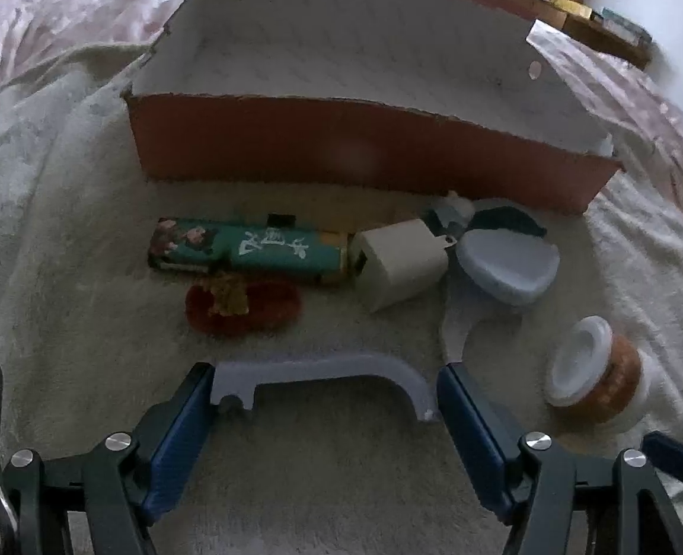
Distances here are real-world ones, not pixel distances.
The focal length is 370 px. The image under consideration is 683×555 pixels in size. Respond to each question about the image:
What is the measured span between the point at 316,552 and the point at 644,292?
0.843 ft

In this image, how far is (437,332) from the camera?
0.144m

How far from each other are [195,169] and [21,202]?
0.316 feet

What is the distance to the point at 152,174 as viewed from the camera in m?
0.151

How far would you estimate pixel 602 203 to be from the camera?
234 mm

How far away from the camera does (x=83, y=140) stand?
6.17 inches

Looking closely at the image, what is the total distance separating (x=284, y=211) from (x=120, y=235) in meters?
0.075

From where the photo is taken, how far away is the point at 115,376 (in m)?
0.108

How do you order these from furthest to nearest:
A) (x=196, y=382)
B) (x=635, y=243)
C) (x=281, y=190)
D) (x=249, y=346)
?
1. (x=635, y=243)
2. (x=281, y=190)
3. (x=249, y=346)
4. (x=196, y=382)

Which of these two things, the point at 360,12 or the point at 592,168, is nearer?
the point at 592,168

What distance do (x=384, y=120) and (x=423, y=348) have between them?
0.305ft

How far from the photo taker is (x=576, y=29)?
1571 millimetres

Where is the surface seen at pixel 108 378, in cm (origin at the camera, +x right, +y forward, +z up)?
(-8.3, 10.7, -3.6)

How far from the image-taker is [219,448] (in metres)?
0.105

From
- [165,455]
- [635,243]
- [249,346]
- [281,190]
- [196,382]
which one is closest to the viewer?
[165,455]

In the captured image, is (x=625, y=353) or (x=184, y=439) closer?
(x=184, y=439)

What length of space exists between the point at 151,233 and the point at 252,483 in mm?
107

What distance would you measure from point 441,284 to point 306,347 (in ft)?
0.215

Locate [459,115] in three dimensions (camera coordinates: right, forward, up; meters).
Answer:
(0.086, 0.236, 0.116)

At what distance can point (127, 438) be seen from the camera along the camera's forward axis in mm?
71

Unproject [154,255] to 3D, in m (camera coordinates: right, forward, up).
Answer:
(-0.071, 0.126, 0.008)

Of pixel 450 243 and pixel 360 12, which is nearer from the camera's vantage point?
pixel 450 243

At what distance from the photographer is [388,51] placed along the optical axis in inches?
10.33
